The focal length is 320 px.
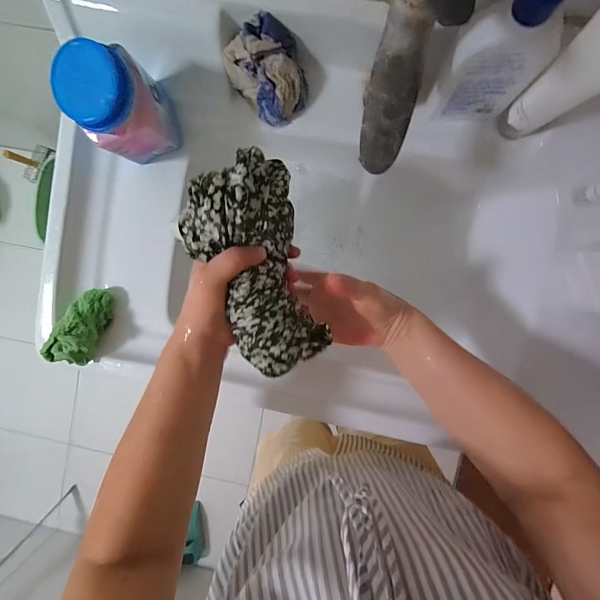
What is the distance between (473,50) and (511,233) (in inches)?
9.81

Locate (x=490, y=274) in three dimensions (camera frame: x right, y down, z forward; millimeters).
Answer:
(283, -38, 477)

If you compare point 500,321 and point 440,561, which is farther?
point 500,321

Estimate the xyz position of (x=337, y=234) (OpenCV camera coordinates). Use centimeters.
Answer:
(5.9, -10.3, 50.3)

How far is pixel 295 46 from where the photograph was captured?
0.375 meters

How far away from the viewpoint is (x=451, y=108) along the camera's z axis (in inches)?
14.65

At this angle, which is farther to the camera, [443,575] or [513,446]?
[513,446]

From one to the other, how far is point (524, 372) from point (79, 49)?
2.036 ft

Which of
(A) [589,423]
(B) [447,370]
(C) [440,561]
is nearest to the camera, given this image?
(C) [440,561]

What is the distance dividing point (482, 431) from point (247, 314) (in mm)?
249

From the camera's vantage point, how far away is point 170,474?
0.930 feet

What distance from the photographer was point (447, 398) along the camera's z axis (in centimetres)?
33.2

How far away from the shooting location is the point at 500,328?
46.7 cm

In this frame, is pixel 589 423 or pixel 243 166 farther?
pixel 589 423

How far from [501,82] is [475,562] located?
0.429 meters

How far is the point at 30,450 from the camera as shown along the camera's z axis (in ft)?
5.136

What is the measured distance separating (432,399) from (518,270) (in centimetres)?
24.2

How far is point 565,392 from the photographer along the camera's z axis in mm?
412

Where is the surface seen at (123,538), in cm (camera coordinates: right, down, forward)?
(-14.1, 19.0, 25.4)

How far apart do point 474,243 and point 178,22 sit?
1.576 ft

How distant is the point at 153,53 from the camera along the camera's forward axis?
390 mm

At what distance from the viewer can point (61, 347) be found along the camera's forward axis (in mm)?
403

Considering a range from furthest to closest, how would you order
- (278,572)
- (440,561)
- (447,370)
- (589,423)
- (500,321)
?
(500,321), (589,423), (447,370), (440,561), (278,572)
